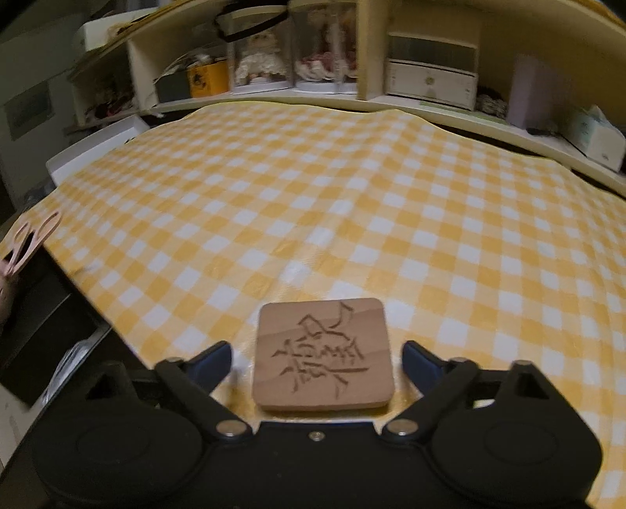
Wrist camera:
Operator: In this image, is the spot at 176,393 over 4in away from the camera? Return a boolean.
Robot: False
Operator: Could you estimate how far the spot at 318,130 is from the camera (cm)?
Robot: Looks like 37.6cm.
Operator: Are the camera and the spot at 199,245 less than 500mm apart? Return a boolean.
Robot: True
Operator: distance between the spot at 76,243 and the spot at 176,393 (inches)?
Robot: Approximately 12.1in.
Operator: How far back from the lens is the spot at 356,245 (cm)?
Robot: Estimated at 22.7cm.
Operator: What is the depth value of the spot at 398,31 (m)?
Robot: I'd say 0.375m.
